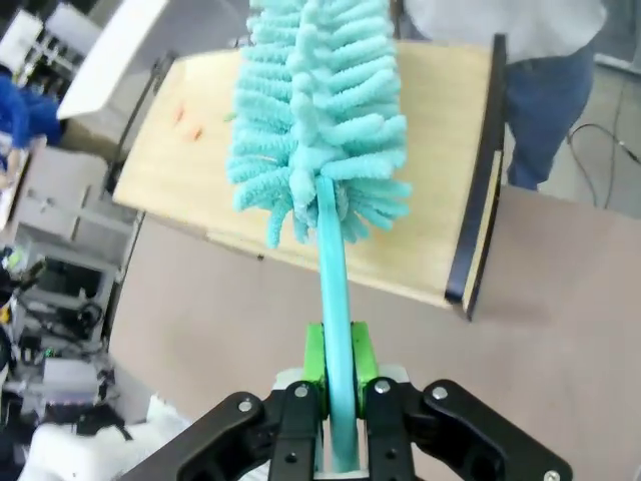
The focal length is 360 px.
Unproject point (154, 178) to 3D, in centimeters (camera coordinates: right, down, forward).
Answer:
(-18.4, -7.7, 36.7)

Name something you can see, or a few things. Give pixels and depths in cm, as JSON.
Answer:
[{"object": "duster", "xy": [315, 131], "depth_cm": 13.4}, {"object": "top board", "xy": [189, 189], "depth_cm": 33.6}]

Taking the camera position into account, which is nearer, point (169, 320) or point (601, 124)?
point (169, 320)

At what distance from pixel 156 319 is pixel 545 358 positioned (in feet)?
2.601

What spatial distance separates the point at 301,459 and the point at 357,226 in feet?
0.336

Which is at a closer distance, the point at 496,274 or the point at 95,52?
the point at 496,274

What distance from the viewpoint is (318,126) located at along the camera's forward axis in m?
0.135

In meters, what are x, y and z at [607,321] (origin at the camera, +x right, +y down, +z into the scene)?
(0.436, 0.111, 0.417)

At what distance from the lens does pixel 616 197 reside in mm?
1114

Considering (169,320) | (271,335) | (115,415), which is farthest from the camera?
(115,415)

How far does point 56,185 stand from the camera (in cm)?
275.5

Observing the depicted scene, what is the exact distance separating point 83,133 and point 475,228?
2203 mm

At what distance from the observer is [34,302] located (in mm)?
1594

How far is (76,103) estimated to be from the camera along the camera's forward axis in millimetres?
1365

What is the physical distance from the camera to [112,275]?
209.5 centimetres

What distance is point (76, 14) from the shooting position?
3162 millimetres

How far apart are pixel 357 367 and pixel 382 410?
22 millimetres

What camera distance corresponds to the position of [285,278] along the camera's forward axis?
2.163ft
